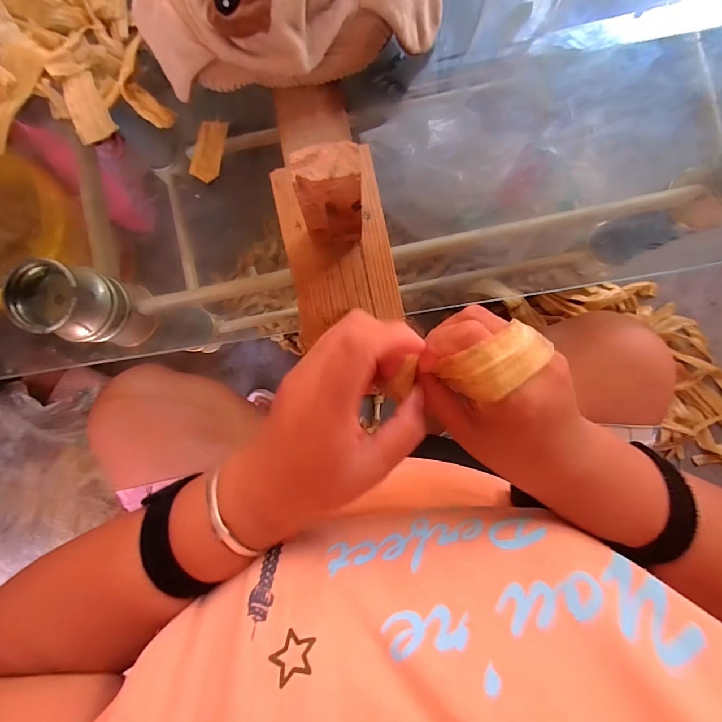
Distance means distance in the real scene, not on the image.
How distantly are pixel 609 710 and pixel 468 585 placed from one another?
71 mm

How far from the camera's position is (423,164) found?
24.12 inches

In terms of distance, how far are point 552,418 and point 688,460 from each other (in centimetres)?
87.3

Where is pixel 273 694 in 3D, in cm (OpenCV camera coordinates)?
(-4.1, 15.4, 16.5)

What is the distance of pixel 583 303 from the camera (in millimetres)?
716

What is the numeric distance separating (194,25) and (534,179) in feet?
1.617

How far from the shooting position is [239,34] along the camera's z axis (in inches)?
10.47

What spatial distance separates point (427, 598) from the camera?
0.199 meters

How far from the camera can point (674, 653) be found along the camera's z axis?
170mm

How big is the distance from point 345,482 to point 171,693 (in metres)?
0.130

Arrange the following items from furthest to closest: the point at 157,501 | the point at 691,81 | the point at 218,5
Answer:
the point at 691,81 → the point at 218,5 → the point at 157,501

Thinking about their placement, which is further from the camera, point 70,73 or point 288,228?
point 70,73

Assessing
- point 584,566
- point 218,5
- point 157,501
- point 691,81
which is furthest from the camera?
point 691,81

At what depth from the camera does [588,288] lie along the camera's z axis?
71.6 centimetres

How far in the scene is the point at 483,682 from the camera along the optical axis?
16.4cm

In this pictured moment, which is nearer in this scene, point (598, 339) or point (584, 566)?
point (584, 566)

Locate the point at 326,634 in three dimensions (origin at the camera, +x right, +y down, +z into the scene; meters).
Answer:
(-0.018, 0.140, 0.183)

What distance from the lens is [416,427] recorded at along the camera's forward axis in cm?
19.9

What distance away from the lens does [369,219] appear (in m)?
0.303

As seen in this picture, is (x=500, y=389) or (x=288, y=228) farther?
(x=288, y=228)

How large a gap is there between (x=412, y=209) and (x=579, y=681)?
2.214 ft

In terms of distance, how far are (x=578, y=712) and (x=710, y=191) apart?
530 millimetres

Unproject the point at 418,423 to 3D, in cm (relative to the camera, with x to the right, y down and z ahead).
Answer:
(3.2, 3.5, 19.9)
